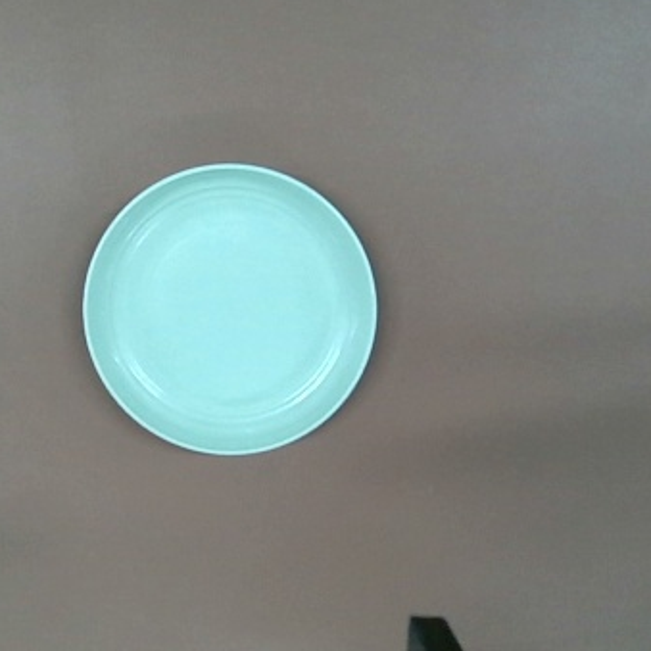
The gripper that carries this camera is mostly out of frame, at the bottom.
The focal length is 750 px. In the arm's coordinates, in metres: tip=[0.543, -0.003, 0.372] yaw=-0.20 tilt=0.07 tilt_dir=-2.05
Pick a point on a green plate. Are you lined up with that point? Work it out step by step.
Green plate: at (229, 310)
Spot straight below the gripper: (235, 348)
Error right in the image ≈ -0.003 m
Error up in the image ≈ 0.027 m
Image right, in the arm's axes = (cos(yaw), sin(yaw)) = (cos(-0.20), sin(-0.20)) = (0.980, -0.199)
Image up, in the arm's axes = (-sin(yaw), cos(yaw)) = (0.199, 0.980)
Move = error right · image right + error up · image up = -0.003 · (0.980, -0.199) + 0.027 · (0.199, 0.980) = (0.002, 0.027) m
Target = tip + move = (0.543, -0.003) + (0.002, 0.027) = (0.545, 0.024) m
Length of the move = √(0.002² + 0.027²) = 0.027 m
Lined up (within 0.02 m)? 0.027 ≥ 0.02, so no
